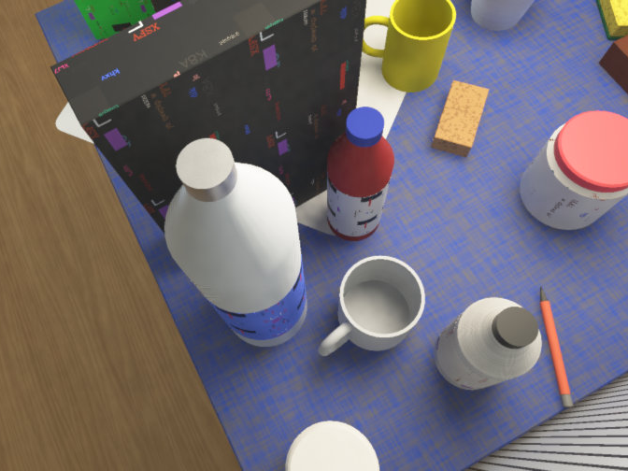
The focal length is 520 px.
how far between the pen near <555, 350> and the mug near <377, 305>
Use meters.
They're about 0.176 metres apart.

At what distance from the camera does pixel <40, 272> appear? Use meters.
The depth is 1.452 metres.

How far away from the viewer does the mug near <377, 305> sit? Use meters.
Depth: 0.553 metres.

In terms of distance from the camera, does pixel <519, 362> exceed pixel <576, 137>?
No

